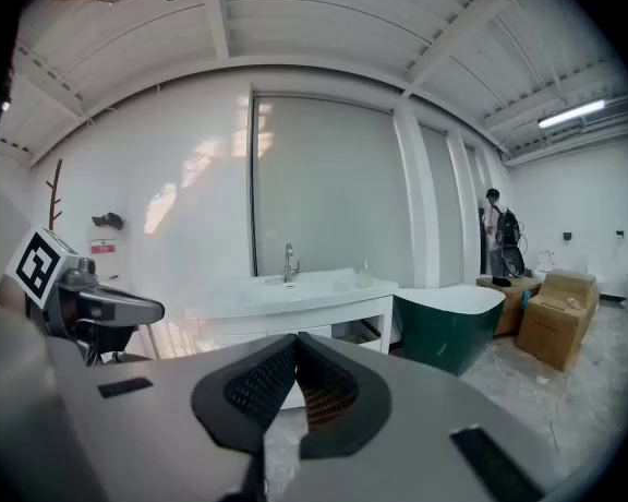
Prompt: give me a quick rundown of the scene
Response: A white room has a sink counter with a chrome faucet in front of a large frosted panel, and a green and white bathtub to its right. Further right are cardboard boxes and a person wearing a dark cap and a backpack. The gripper's dark jaws are in the foreground, with a black and white square marker on the left.

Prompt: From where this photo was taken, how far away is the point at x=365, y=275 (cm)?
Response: about 84.4 cm

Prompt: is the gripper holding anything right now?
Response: No, the jaws are empty.

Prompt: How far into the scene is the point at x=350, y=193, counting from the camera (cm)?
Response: about 144.4 cm

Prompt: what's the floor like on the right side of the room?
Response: Bare grey, concrete-looking floor

